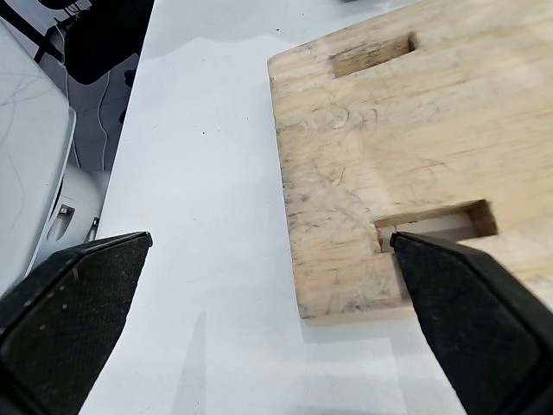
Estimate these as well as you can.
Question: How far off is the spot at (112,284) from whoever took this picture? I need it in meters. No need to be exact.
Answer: Estimated at 0.08 meters.

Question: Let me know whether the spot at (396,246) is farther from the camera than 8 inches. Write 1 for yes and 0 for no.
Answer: 0

